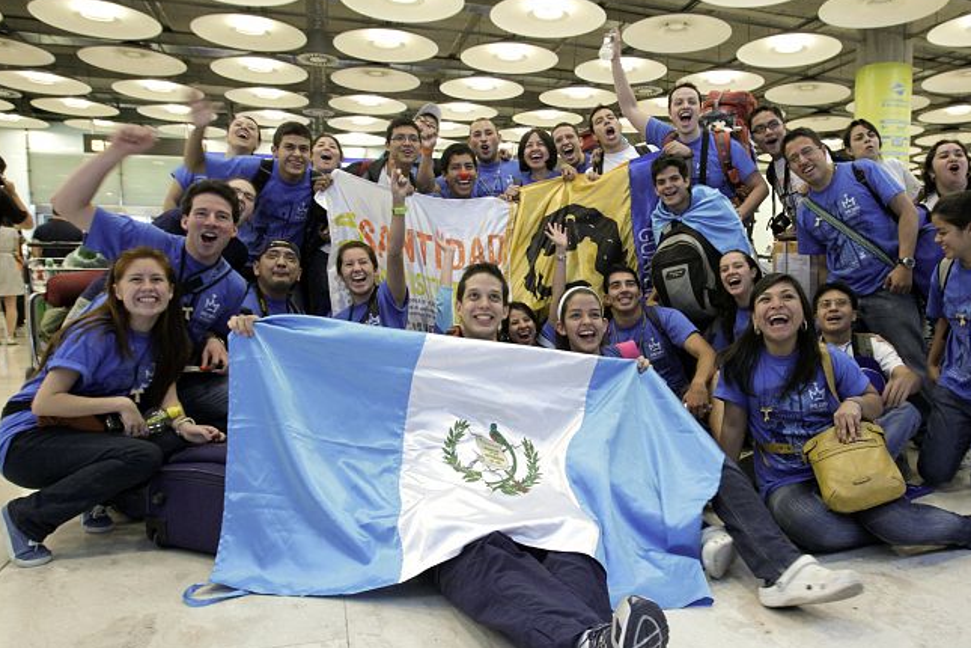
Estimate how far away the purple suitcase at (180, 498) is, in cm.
259.6
